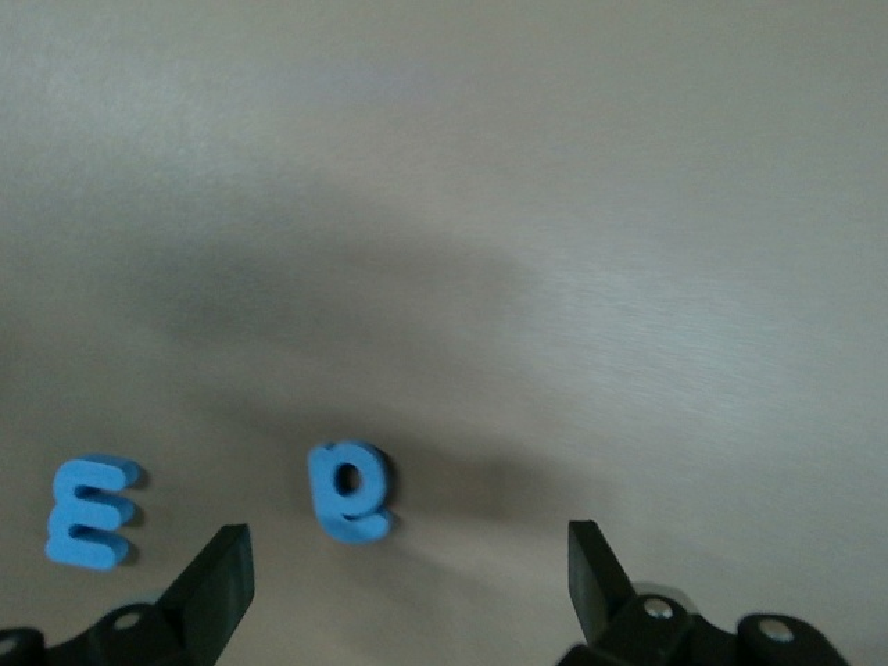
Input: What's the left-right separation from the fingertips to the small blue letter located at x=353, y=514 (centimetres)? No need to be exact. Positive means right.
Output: -2
